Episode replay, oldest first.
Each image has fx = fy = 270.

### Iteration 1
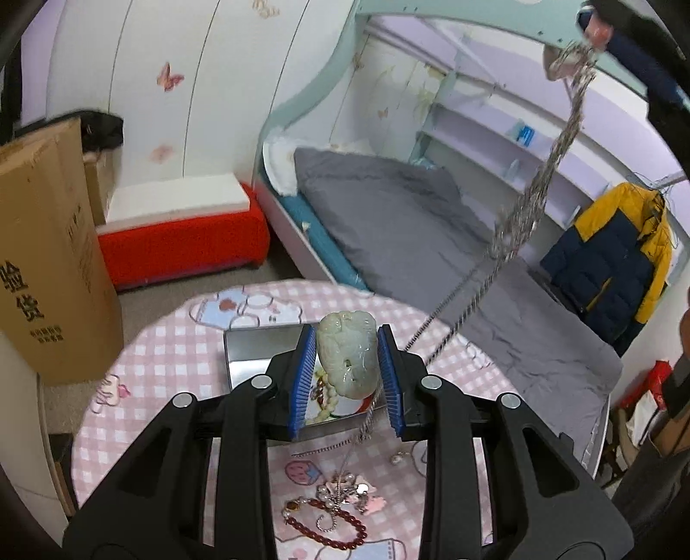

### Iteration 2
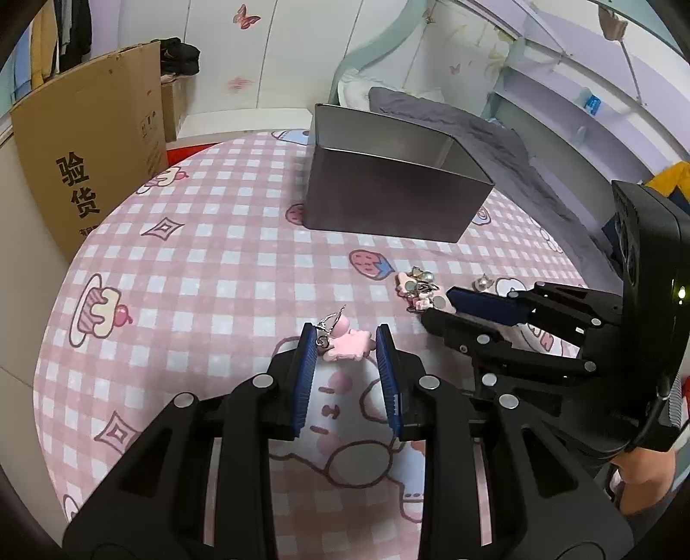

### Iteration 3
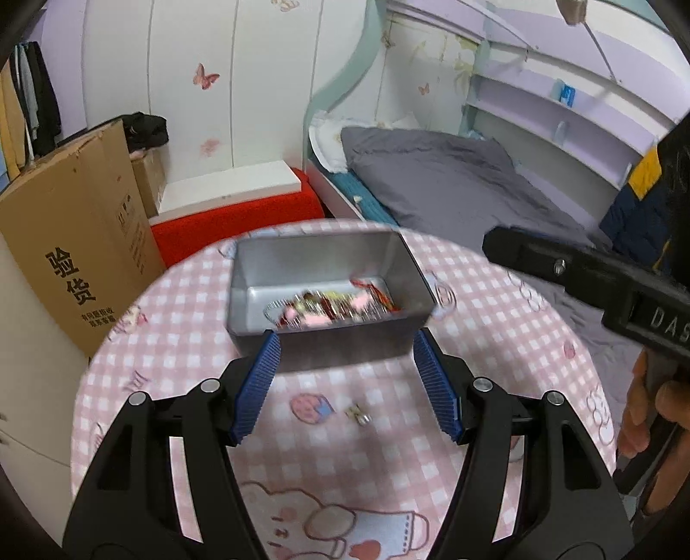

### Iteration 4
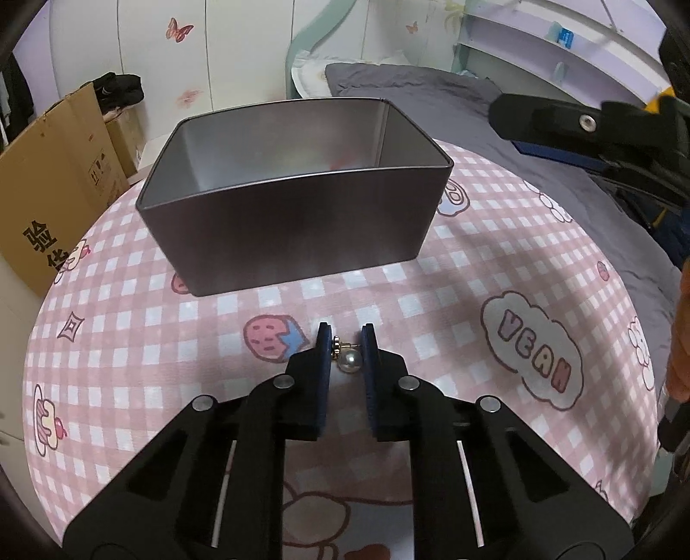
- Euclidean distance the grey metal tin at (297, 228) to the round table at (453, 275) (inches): 4
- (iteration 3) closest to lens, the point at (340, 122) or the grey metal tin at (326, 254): grey metal tin at (326, 254)
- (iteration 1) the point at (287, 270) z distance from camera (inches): 52
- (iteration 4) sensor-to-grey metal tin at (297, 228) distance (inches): 4
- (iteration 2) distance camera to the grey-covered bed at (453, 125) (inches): 43
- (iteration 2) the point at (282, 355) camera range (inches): 4
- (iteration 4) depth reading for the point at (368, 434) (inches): 4
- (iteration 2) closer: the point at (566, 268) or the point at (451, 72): point at (566, 268)
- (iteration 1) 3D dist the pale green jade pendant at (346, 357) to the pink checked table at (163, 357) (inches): 9
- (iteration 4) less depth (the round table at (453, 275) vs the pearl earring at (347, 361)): pearl earring
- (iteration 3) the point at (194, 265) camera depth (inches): 10
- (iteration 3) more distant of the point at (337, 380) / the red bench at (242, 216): red bench at (242, 216)
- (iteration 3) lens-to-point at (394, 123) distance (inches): 54
